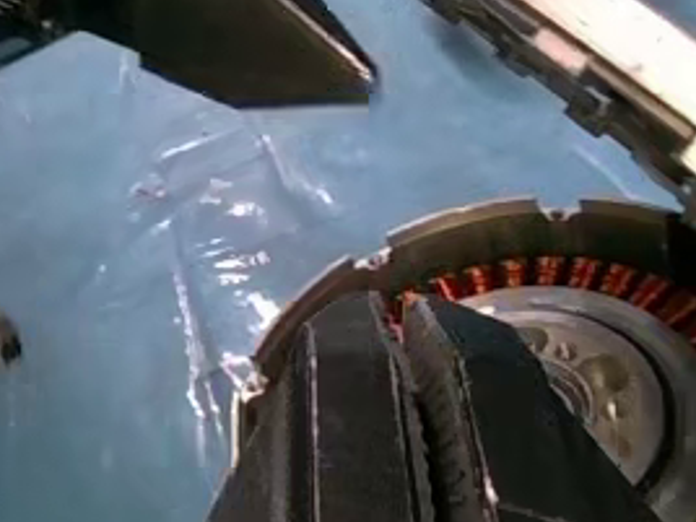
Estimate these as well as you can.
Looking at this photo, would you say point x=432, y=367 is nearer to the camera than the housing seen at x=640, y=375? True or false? True
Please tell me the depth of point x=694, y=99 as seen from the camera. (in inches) Roughly 4.9 inches
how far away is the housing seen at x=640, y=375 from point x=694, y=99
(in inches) Roughly 2.0 inches
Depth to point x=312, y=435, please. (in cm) Roughly 7.1 centimetres
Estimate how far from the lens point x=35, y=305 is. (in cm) Roughly 26.8 centimetres
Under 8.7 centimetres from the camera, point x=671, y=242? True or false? False
